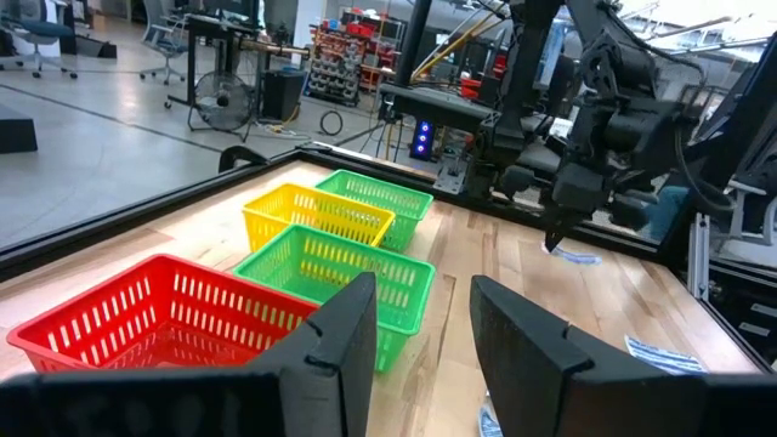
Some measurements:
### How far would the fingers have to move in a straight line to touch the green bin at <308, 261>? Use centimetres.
33.0 centimetres

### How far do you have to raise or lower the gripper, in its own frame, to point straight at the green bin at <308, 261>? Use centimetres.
down by 12.9 centimetres

